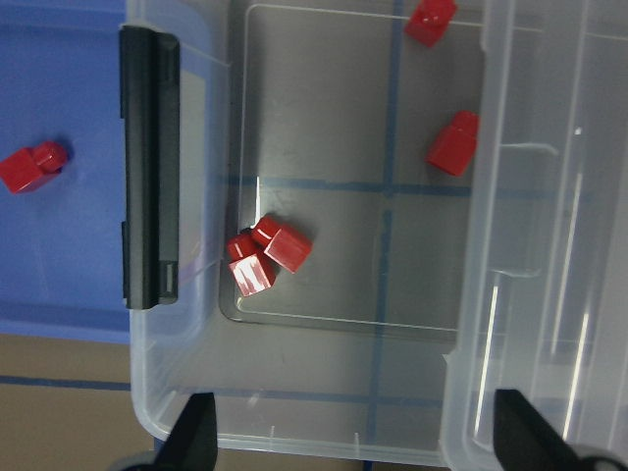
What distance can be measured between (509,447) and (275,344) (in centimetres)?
37.2

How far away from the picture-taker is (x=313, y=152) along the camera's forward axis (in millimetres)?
451

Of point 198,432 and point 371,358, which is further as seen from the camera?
point 371,358

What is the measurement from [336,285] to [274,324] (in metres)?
0.079

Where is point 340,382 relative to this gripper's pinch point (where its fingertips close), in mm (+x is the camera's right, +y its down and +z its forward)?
(14, 100, 336)

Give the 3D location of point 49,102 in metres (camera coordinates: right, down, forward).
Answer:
(-0.260, -0.131, 0.441)

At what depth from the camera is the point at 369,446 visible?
321 mm

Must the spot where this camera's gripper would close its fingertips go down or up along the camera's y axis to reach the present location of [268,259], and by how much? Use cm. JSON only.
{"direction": "up", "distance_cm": 3.5}

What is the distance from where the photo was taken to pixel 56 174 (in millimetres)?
450

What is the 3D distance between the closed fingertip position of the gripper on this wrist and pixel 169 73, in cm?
22.3

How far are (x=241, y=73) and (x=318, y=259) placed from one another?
0.198m

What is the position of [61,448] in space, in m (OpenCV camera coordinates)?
(-0.291, 0.242, 0.517)

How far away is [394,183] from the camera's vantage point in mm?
457

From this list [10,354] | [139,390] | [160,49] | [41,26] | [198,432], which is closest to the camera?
[198,432]

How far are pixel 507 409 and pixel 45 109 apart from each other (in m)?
0.478

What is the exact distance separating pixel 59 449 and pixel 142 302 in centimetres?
34.8

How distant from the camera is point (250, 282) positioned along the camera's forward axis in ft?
1.438

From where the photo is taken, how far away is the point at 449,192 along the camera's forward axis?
459 mm

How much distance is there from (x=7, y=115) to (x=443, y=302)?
476mm

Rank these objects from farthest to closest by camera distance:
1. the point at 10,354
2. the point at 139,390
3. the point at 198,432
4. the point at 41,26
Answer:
the point at 10,354 → the point at 41,26 → the point at 139,390 → the point at 198,432

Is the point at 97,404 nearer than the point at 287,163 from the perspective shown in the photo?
No

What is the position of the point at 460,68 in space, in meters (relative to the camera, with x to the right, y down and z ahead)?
(0.138, -0.162, 0.435)

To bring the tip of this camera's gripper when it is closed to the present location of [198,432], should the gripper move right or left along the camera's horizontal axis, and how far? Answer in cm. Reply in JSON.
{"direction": "left", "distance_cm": 4.5}

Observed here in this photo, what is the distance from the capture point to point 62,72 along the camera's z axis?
43.6 centimetres

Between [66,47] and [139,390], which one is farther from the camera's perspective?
[66,47]

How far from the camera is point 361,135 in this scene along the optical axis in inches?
17.63

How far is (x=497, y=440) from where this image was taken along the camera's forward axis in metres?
0.142
